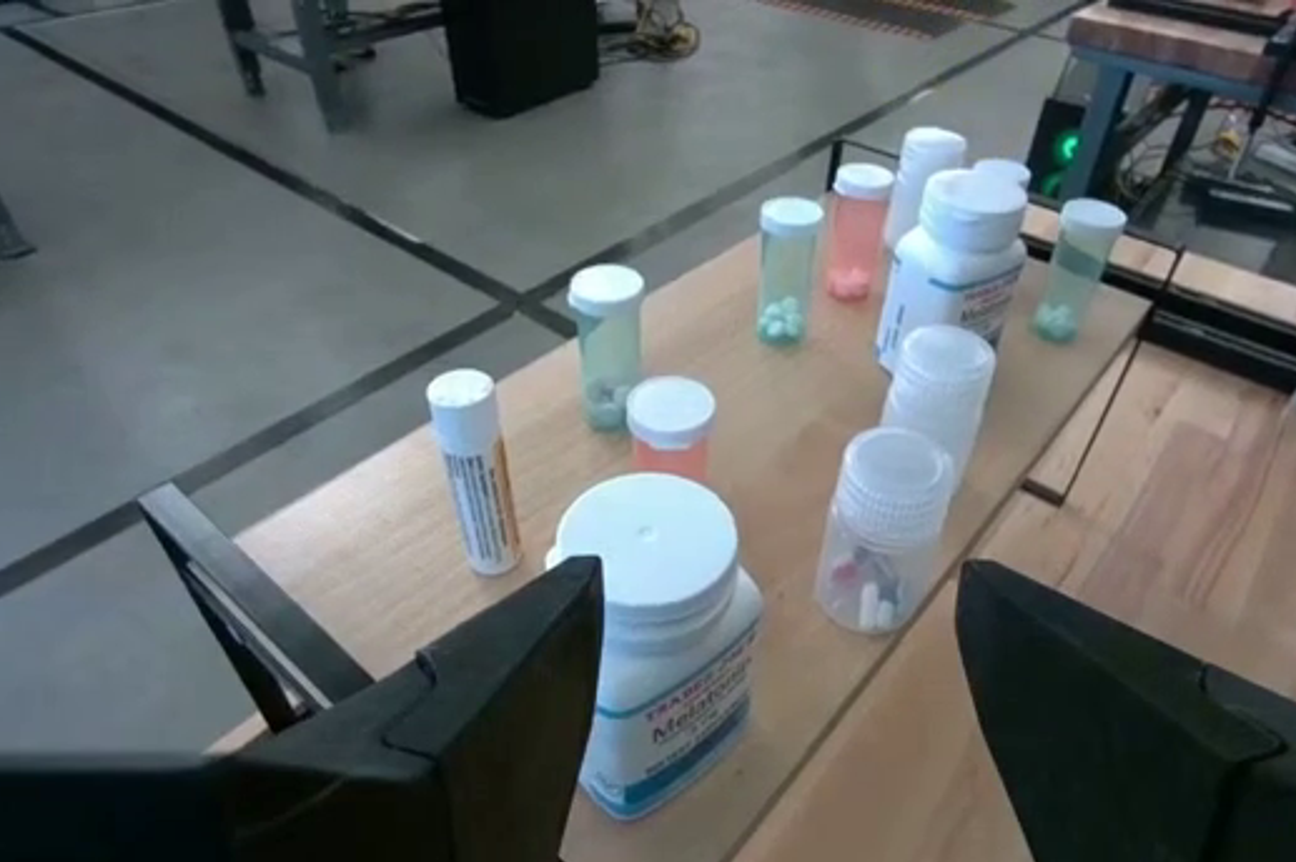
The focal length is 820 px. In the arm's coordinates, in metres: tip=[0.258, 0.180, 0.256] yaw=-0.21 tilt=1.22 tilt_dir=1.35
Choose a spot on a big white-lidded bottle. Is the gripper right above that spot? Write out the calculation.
Big white-lidded bottle: pixel (645, 637)
Where the gripper would land: below the picture
Offset right in the picture ~ -0.024 m
Offset up in the picture ~ 0.032 m
Picture right, in the arm's axes = (cos(yaw), sin(yaw)) = (cos(-0.21), sin(-0.21)) = (0.978, -0.208)
Picture up, in the arm's axes = (-sin(yaw), cos(yaw)) = (0.208, 0.978)
Move = offset right * picture right + offset up * picture up = -0.024 * (0.978, -0.208) + 0.032 * (0.208, 0.978) = (-0.017, 0.036) m
Goal = tip + move = (0.258, 0.180) + (-0.017, 0.036) = (0.241, 0.216) m
Distance to move = sqrt((-0.017)**2 + 0.036**2) = 0.040 m
Lined up (within 0.02 m)? 0.040 >= 0.02, so no
